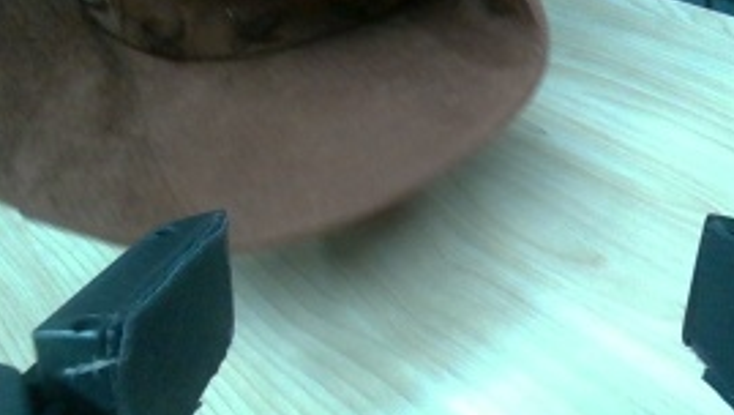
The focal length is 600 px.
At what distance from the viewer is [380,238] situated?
284 millimetres

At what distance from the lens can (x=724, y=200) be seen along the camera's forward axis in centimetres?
27.6

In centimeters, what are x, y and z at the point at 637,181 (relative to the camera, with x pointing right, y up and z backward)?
(13.7, 1.3, -29.2)

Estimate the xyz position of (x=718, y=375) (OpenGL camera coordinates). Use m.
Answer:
(0.053, -0.025, -0.086)

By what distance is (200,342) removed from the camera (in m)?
0.085

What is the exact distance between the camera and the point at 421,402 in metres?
0.220

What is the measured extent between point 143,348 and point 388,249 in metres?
0.211

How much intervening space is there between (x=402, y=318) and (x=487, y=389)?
0.154 ft

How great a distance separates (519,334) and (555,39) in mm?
245

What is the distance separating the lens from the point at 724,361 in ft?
0.276

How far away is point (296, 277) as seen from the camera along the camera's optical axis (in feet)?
0.890

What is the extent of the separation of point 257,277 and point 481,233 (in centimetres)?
10.6

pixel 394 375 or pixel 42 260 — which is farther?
pixel 42 260

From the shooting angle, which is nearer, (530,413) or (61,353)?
(61,353)

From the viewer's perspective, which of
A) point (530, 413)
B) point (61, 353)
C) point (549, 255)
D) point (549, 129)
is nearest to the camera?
point (61, 353)

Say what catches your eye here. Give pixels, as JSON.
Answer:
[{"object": "hat", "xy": [192, 58]}]

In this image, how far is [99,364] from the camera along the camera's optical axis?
0.065 m

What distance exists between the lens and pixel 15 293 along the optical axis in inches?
11.12
